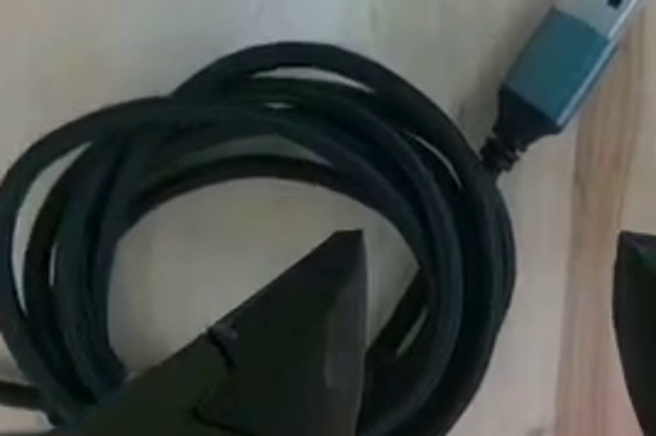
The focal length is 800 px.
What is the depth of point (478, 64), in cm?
14.9
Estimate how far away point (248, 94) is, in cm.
13.5
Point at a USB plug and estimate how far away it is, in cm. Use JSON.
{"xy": [566, 55], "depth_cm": 14.0}
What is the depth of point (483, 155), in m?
0.148
